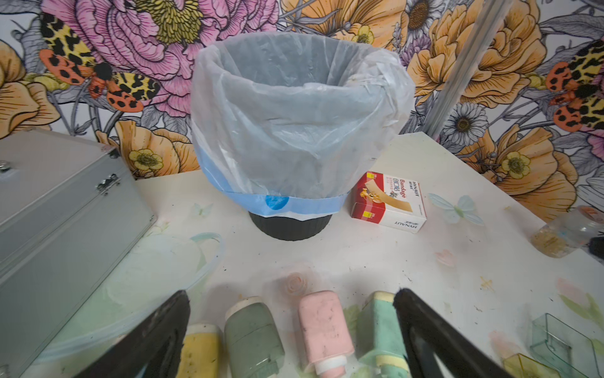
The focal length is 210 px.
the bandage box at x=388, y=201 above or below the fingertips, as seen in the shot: Above.
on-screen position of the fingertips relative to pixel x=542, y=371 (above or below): Above.
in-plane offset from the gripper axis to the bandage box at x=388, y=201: Right by 0.19 metres and down by 0.13 metres.
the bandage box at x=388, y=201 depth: 0.42 metres.
